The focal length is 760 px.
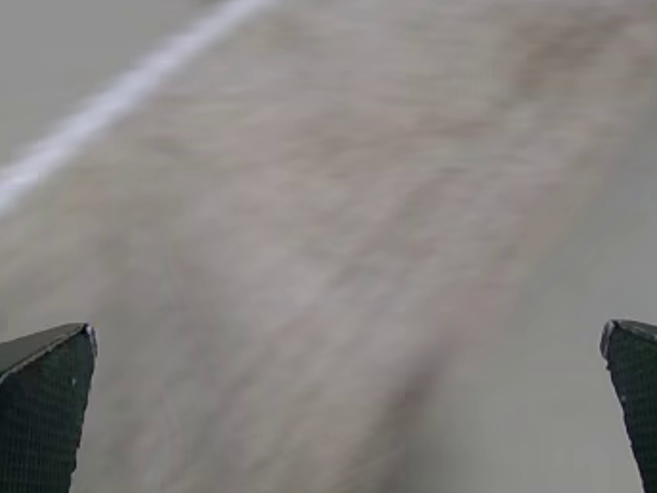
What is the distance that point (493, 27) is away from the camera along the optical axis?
220mm

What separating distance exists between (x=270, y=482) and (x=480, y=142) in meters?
0.10

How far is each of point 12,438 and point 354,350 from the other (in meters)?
0.09

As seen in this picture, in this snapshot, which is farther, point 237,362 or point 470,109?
point 470,109

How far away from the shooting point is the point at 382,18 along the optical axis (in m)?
0.22

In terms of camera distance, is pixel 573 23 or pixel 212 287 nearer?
pixel 212 287

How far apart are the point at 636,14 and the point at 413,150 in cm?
9.5

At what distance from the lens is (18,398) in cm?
7.6

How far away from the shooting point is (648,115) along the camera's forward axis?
0.20 m

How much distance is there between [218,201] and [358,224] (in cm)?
3.2

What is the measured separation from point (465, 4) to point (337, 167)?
7.9 cm

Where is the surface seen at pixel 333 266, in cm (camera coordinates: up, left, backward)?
(-0.4, -0.1, -16.2)

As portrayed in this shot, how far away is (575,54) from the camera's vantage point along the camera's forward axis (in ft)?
0.71

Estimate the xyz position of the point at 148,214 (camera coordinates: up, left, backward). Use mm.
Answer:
(7, 41, -169)

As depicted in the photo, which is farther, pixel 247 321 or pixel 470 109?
pixel 470 109

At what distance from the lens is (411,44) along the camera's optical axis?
0.698ft

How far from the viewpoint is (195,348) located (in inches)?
5.77

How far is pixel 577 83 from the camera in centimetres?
20.8

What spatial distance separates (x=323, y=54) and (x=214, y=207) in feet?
0.20

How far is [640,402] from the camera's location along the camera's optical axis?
9.6 centimetres

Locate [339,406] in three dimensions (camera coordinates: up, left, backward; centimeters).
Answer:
(-3.0, -0.2, -14.2)
